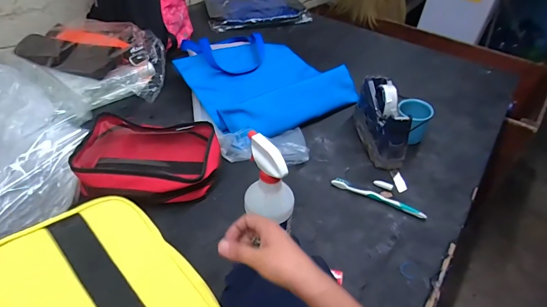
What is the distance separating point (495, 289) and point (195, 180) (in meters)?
1.395

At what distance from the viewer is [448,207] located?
0.616m

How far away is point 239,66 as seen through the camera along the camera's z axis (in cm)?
91.3

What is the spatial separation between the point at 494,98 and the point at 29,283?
42.37 inches

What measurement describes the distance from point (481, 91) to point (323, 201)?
675 mm

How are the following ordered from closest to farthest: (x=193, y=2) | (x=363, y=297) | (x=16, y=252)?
(x=16, y=252) → (x=363, y=297) → (x=193, y=2)

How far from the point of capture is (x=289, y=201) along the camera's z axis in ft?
1.701

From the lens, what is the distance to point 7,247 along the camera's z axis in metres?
0.300

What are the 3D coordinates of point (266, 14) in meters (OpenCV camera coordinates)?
(-0.027, -0.517, 1.225)

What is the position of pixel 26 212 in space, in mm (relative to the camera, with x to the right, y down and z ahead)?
(-451, 108, 599)

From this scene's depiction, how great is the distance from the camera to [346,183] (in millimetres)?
652

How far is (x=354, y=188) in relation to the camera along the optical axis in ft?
2.109

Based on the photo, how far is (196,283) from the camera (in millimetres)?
388

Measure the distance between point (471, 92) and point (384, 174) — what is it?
510 mm

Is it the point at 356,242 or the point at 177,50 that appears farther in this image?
the point at 177,50

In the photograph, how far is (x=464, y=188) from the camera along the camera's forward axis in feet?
2.116

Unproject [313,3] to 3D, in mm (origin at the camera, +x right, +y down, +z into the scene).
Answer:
(264, -983, 2149)

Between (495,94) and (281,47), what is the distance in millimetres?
624

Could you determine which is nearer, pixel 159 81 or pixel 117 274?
pixel 117 274

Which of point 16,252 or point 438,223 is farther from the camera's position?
point 438,223

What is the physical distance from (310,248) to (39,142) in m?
0.586

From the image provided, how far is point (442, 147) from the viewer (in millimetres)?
754

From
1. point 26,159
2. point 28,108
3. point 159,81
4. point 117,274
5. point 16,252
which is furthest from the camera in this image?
point 159,81
